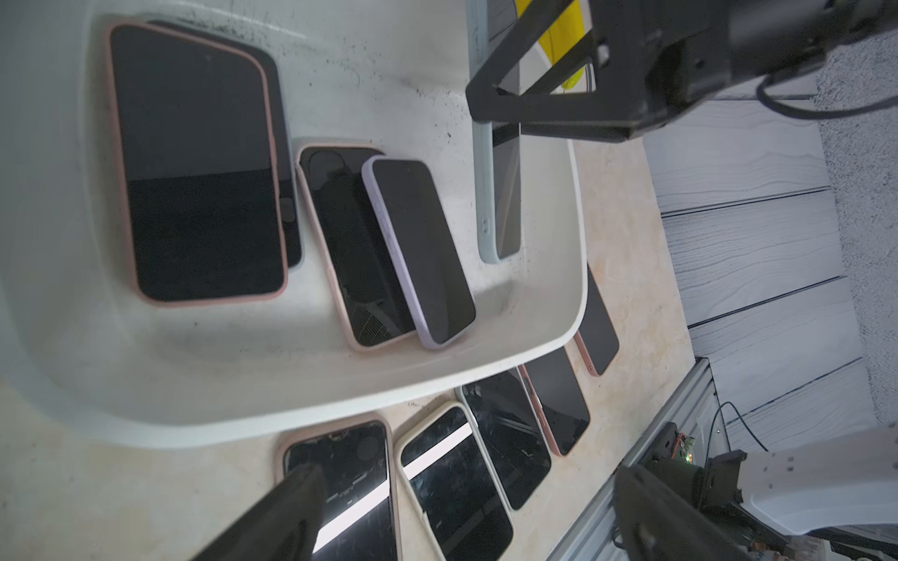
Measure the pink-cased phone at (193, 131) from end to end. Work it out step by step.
Physical size ≈ 15.4 cm
Edge pixels: (182, 32), (212, 304)
Size in pixels = sqrt((212 - 182)^2 + (304 - 32)^2) = 274 px
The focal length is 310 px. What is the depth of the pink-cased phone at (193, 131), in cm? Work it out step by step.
Distance from the camera = focal length * physical size / size in pixels = 310 * 15.4 / 274 = 17.4 cm
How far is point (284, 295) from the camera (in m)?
0.22
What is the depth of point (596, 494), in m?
0.41
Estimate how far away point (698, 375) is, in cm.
60.0
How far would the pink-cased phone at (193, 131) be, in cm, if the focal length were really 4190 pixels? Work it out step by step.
Distance from the camera = focal length * physical size / size in pixels = 4190 * 15.4 / 274 = 235.5 cm
